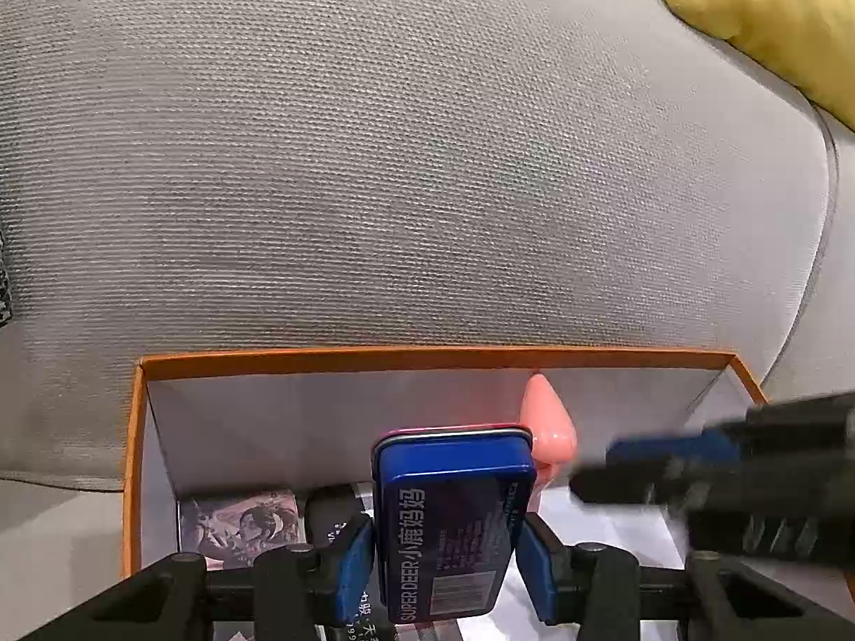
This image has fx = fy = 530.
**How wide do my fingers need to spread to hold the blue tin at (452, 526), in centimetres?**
3.8cm

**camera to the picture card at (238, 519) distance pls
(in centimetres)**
21.0cm

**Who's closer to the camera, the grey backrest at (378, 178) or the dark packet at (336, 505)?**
The grey backrest

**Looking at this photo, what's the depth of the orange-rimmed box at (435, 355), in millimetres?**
192mm

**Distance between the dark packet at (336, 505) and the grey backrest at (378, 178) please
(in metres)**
0.143m

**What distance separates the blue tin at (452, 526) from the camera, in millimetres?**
130mm

